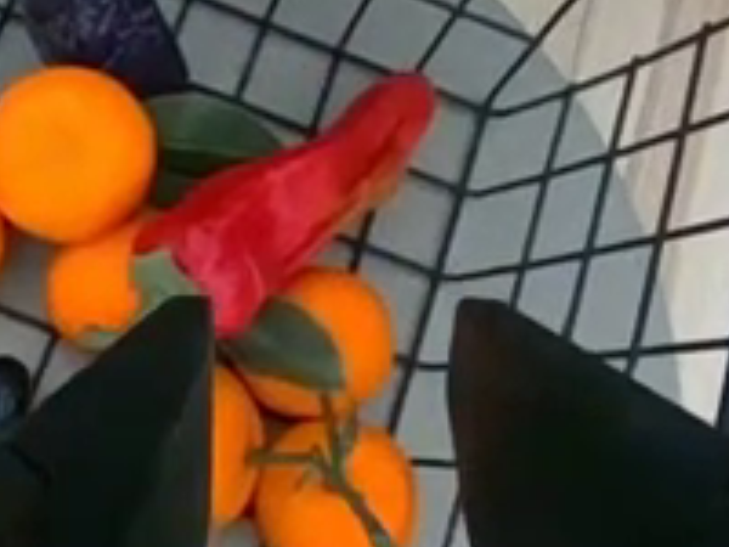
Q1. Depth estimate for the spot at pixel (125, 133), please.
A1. approximately 30.1 centimetres

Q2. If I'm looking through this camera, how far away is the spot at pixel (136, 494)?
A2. approximately 7.0 centimetres

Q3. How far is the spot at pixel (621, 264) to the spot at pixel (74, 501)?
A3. approximately 35.0 centimetres

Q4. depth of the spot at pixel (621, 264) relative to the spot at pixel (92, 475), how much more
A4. approximately 33.2 centimetres

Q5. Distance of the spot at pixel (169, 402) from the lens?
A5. approximately 8.3 centimetres

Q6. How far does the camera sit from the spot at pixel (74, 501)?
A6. approximately 6.8 centimetres

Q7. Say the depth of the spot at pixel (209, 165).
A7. approximately 32.8 centimetres

